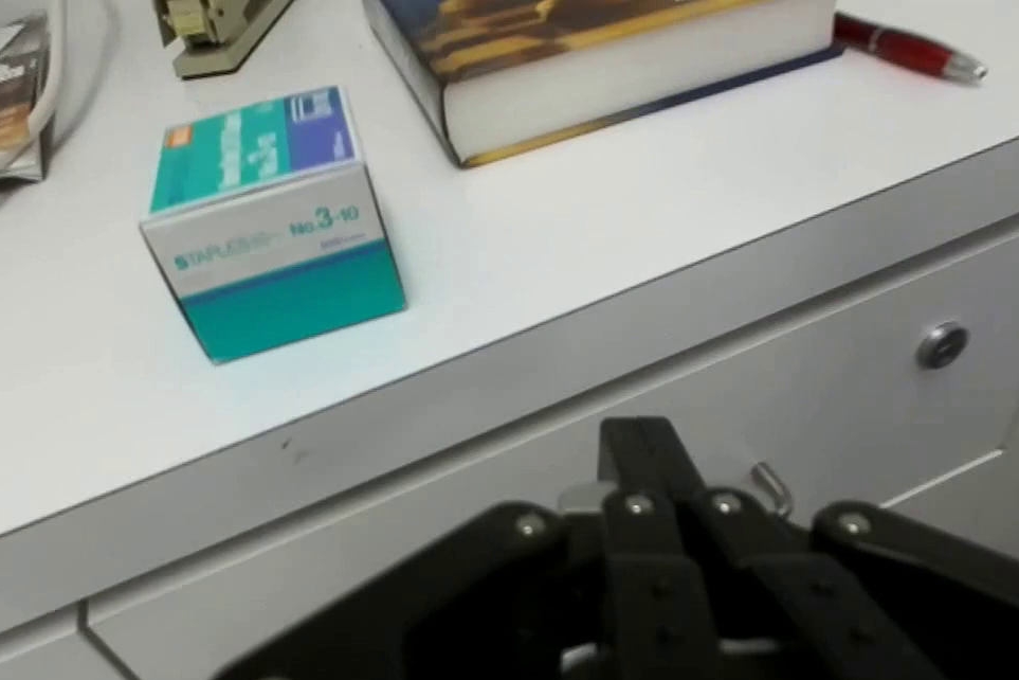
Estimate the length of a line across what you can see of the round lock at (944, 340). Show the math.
Real size ≈ 2.5 cm
Edge pixels: (925, 370), (957, 322)
Apparent size = √((957 − 925)² + (370 − 322)²) = 58 px
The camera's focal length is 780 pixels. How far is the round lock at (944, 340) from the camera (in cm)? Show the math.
Distance = focal length × real size ÷ apparent size = 780 × 2.5 ÷ 58 = 33.6 cm
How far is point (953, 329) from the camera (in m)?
0.356
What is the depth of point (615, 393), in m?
0.300
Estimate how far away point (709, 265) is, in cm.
27.4
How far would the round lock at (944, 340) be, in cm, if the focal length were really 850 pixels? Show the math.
Distance = focal length × real size ÷ apparent size = 850 × 2.5 ÷ 58 = 36.6 cm
